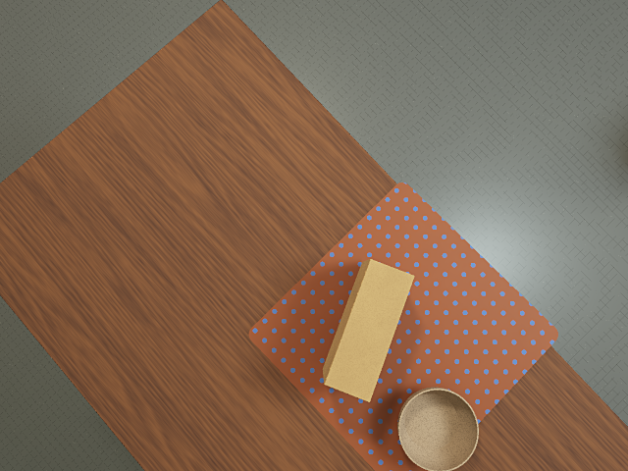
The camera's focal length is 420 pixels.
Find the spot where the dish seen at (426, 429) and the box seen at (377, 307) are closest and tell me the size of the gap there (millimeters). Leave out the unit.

77

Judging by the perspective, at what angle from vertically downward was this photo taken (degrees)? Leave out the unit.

6

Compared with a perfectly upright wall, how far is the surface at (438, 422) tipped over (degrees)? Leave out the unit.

90

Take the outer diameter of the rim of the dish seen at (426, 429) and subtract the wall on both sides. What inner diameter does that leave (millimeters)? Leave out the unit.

138

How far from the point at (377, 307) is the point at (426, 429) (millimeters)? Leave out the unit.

285

